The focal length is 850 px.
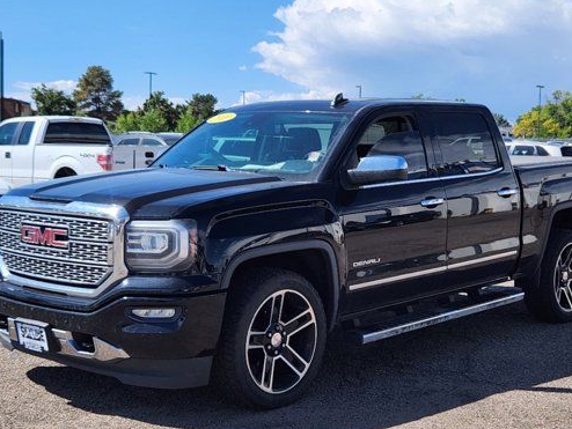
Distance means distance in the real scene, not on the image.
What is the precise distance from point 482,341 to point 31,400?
3.66m

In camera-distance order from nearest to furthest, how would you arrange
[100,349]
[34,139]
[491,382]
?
[100,349] → [491,382] → [34,139]

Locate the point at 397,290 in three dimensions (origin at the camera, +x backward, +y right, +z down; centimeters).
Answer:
(-588, 78, 53)

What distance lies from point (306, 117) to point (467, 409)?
230cm

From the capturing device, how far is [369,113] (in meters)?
5.94

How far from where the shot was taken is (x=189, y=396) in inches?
210

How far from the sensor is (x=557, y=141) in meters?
35.2

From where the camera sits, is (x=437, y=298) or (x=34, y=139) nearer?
(x=437, y=298)

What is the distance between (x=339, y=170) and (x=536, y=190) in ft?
7.99

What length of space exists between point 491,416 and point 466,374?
3.11 ft

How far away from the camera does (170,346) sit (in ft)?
15.0

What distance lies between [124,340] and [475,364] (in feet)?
9.32

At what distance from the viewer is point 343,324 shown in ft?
18.9

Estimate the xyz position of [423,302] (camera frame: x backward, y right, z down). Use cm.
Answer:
(-622, 101, 65)

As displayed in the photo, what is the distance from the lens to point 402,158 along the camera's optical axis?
5528 mm

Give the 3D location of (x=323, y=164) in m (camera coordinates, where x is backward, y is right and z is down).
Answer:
(-5.50, 0.24, -0.32)

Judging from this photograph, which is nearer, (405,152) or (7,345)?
(7,345)

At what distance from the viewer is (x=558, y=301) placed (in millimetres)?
7542

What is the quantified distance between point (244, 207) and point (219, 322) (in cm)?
68

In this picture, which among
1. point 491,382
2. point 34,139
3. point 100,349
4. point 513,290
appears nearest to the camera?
point 100,349

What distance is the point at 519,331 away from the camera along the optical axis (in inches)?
290

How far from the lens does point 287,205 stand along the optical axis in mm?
5121

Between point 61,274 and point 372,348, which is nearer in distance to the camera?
point 61,274
